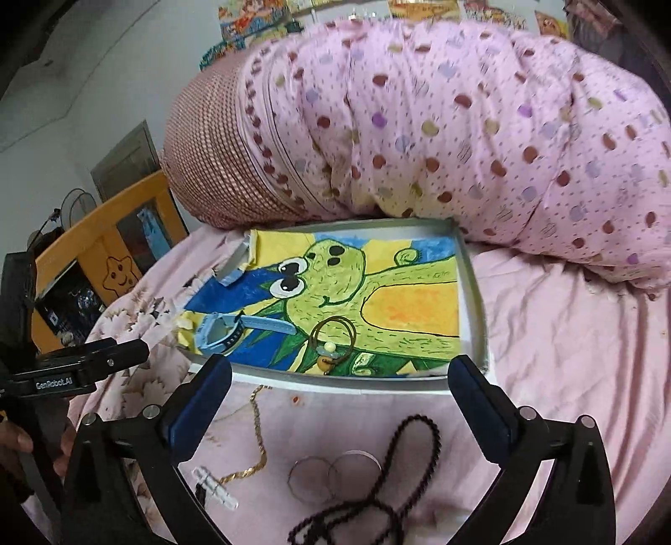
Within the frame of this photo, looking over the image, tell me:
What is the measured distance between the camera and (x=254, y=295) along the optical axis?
1.199ft

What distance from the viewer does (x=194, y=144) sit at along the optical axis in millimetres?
367

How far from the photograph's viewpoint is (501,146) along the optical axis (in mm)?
207

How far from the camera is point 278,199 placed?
0.409m

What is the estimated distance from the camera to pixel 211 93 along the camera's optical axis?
321 millimetres

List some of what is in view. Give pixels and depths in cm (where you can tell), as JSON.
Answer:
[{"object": "shallow grey tray", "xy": [471, 289], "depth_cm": 25.8}, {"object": "light blue watch", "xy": [226, 329], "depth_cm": 28.9}, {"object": "gold chain", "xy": [257, 432]}, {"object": "clear hair clip", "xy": [214, 486]}, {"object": "dark bead string", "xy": [389, 469]}]

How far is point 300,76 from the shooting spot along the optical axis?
0.852 ft

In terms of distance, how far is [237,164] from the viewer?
370 millimetres

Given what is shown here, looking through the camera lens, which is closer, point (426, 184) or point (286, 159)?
point (426, 184)

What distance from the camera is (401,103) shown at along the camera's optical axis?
23.5cm

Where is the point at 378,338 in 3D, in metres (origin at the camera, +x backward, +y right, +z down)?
(-0.267, 0.043, 0.059)

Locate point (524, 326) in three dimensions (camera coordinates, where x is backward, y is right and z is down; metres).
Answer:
(-0.223, 0.202, 0.048)

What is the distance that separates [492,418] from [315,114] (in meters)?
0.353

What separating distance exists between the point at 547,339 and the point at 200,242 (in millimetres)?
671

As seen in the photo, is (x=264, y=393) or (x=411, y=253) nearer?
(x=264, y=393)

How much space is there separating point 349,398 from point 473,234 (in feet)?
0.901

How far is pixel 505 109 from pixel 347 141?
0.672 ft

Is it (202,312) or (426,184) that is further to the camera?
(202,312)
